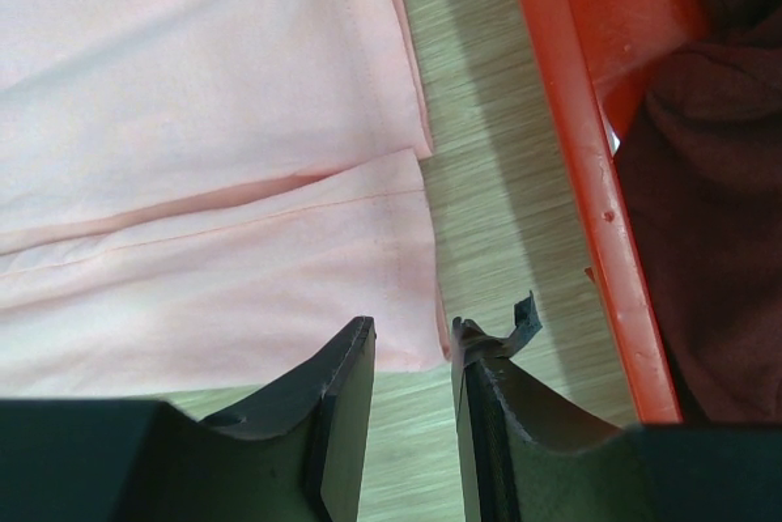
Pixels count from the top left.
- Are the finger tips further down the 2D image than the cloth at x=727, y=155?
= Yes.
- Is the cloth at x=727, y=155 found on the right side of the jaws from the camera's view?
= Yes.
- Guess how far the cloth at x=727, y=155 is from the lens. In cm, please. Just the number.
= 17.8
